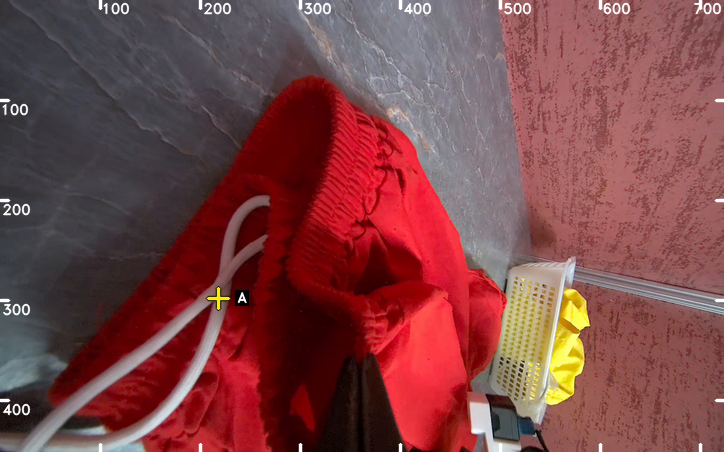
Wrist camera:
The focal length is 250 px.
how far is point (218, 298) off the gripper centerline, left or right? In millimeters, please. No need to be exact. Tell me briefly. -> My estimate is 61 millimeters to the left.
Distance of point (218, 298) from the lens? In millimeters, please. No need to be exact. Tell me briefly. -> 112 millimeters or so.
